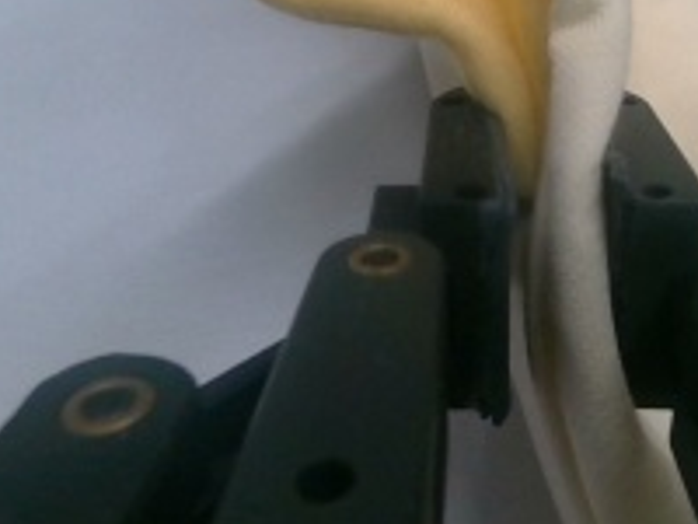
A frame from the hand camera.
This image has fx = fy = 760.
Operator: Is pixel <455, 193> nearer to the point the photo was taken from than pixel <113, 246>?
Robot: Yes.
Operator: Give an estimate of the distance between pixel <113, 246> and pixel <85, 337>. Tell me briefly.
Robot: About 1.4 cm.
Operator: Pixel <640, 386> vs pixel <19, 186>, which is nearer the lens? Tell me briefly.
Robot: Closer: pixel <640, 386>
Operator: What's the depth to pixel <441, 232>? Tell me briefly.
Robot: Looks like 8.6 cm.
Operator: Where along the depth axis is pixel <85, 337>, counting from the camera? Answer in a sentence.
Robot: It's roughly 11.4 cm from the lens.
